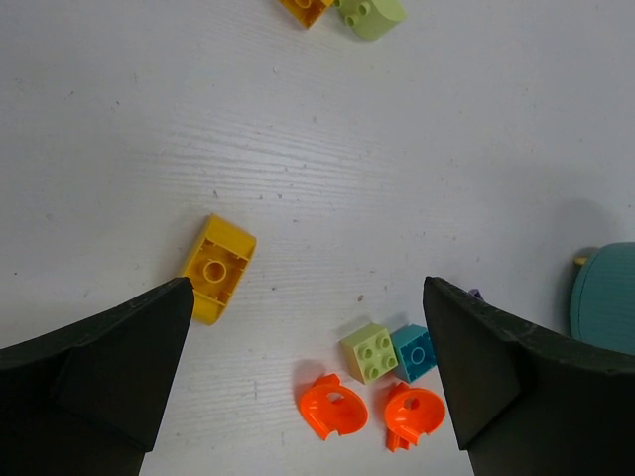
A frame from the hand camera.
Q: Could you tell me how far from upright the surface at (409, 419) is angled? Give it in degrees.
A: 82 degrees
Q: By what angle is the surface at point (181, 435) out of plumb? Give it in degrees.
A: 90 degrees
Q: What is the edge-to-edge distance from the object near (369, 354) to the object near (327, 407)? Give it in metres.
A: 0.01 m
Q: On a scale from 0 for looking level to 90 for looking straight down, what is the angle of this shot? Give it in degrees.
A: 64 degrees
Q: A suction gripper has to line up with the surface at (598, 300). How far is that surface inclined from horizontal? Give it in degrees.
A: 84 degrees
